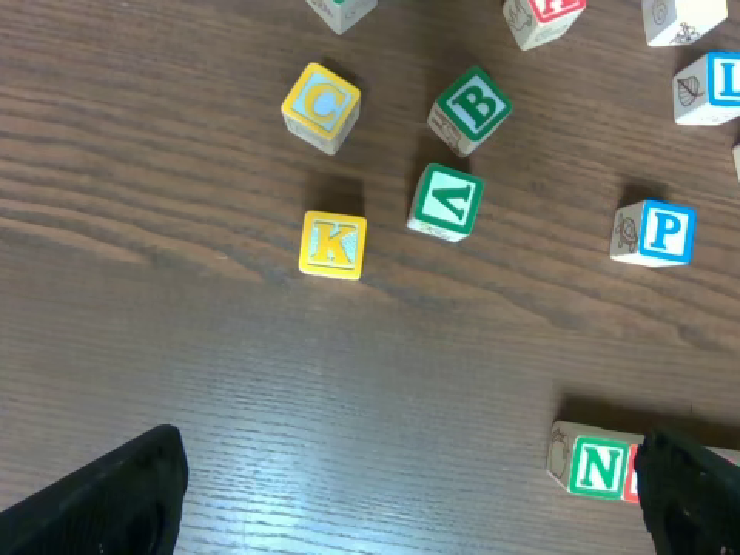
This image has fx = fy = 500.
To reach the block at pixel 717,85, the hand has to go right.
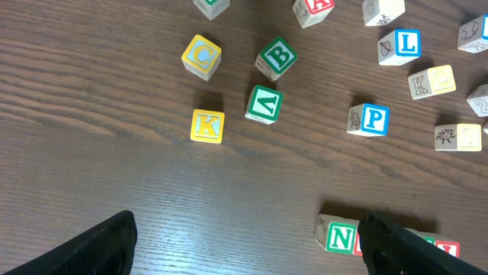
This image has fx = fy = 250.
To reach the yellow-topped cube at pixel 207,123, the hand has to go left.
